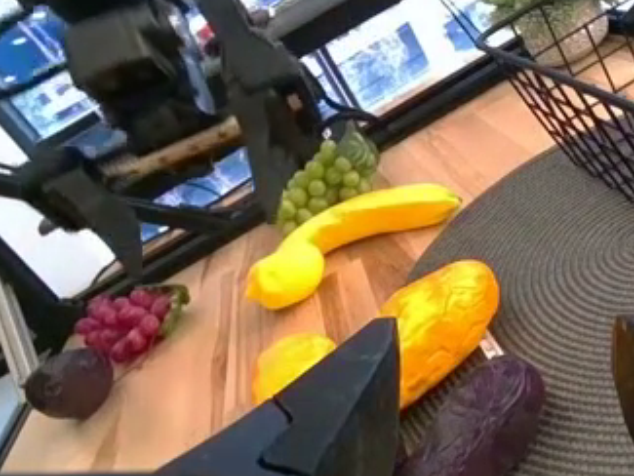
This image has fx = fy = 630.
Query: The spot at (x=135, y=10) or the spot at (x=463, y=211), farther from camera?
Result: spot at (x=463, y=211)
Query: Depth of the spot at (x=98, y=315) from the viewer? I need it in meters. Leave out the unit.
Result: 0.663
Query: The spot at (x=250, y=451) vs the spot at (x=34, y=418): is the first one farther from the camera?
Result: No.
Query: What is the true 3D distance from the spot at (x=250, y=451) to the spot at (x=98, y=315)? I need it in meters. Leave out the unit.
Result: 0.633
Query: Given the spot at (x=414, y=299) and the spot at (x=84, y=432), return the one farther from the camera.
Result: spot at (x=84, y=432)
Query: I'd like to know the distance between the spot at (x=135, y=10) and the spot at (x=84, y=432). I need it in meters. Leave out the unit.
Result: 0.358
Query: How far is the spot at (x=463, y=211) to the spot at (x=414, y=299)? I need it in meters. Leave out the unit.
Result: 0.185
